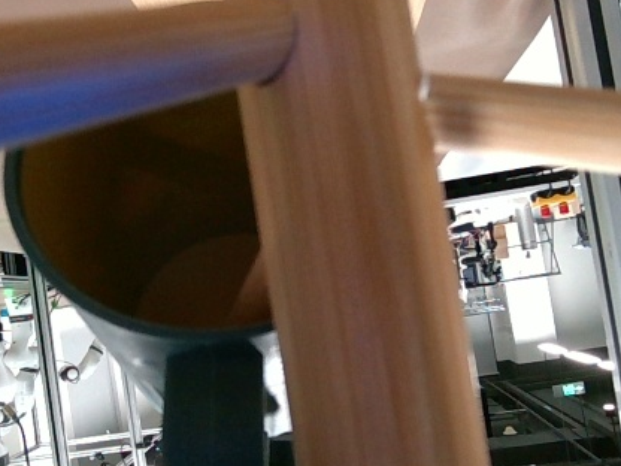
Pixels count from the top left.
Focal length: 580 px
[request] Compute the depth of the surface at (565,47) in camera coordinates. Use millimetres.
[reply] Looks like 520 millimetres.
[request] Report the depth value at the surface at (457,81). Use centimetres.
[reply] 7.5 centimetres or so.
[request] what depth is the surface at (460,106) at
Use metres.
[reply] Approximately 0.074 metres.
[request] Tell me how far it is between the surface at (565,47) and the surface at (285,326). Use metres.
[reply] ~0.527 metres
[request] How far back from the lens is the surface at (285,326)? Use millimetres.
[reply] Its depth is about 73 millimetres.
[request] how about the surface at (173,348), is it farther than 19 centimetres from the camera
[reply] no
